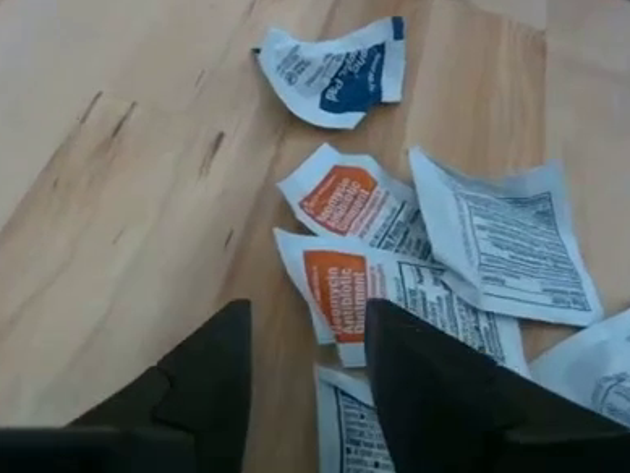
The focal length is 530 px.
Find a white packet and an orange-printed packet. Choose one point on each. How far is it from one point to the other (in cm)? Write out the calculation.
White packet: pixel (334, 76), depth ≈ 15.7 cm
Orange-printed packet: pixel (352, 204), depth ≈ 13.6 cm
Gap across the image ≈ 4.0 cm
Depth gap = 15.7 − 13.6 = 2.1 cm
Distance = √(gap across the image² + depth gap²) = √(4.0² + 2.1²) = 4.5 cm
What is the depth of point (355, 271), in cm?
12.5
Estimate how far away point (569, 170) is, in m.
0.156
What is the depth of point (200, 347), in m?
0.081
